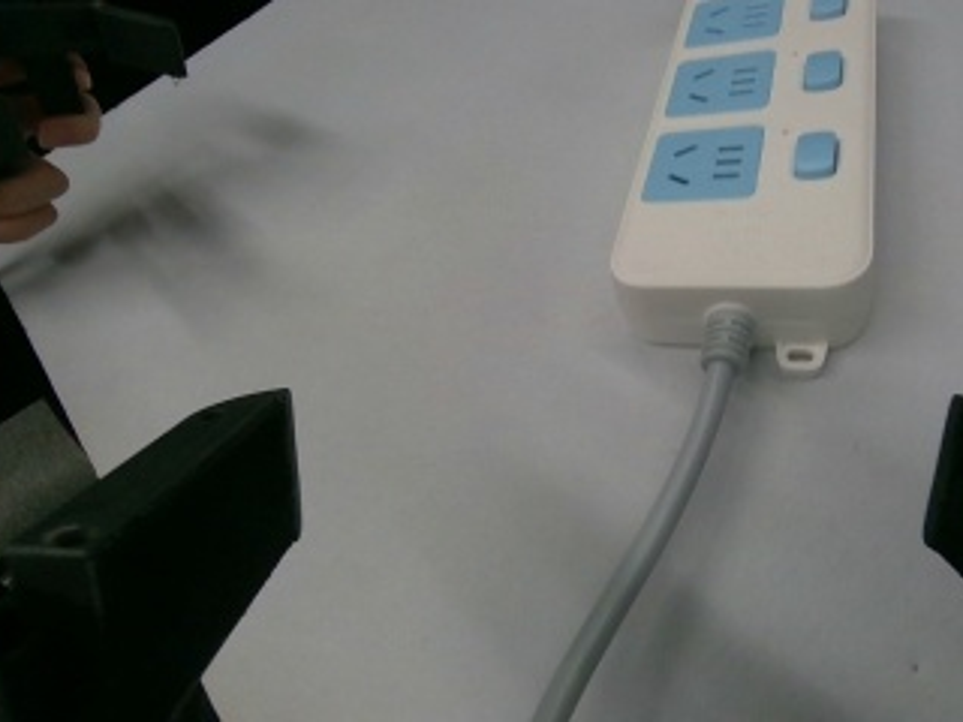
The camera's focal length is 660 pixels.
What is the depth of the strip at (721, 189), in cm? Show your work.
Actual span ≈ 6.8 cm
Edge pixels: (633, 189), (871, 189)
Span in pixels = 871 - 633 = 238 px
Distance from the camera = focal length * actual span / span in pixels = 660 * 6.8 / 238 = 18.9 cm
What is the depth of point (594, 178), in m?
0.262
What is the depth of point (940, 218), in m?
0.198
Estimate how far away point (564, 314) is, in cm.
22.5
